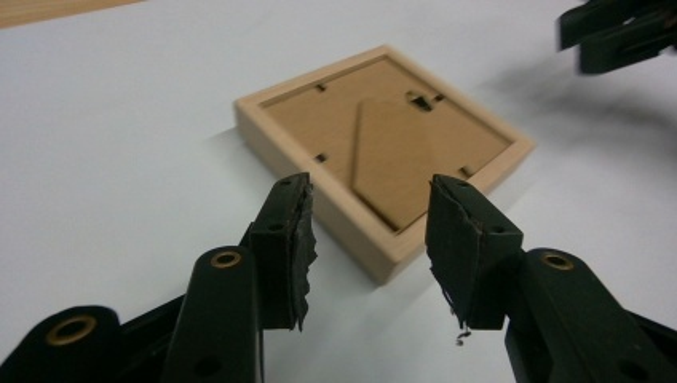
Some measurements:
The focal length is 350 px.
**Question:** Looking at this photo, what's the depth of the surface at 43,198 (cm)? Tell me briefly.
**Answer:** From the viewpoint of this photo, the surface at 43,198 is 16.7 cm away.

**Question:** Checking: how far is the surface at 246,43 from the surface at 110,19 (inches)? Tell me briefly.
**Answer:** The straight-line distance between the surface at 246,43 and the surface at 110,19 is 4.2 in.

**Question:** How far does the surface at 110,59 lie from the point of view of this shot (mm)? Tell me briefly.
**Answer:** Relative to the camera, the surface at 110,59 sits at a depth of 238 mm.

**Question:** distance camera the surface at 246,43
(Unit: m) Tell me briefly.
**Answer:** Along the camera's viewing axis, the surface at 246,43 is 0.271 m out.

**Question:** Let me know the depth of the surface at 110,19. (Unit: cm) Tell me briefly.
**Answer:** The distance from the camera to the surface at 110,19 is 26.8 cm.

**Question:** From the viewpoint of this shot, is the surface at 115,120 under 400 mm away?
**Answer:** yes

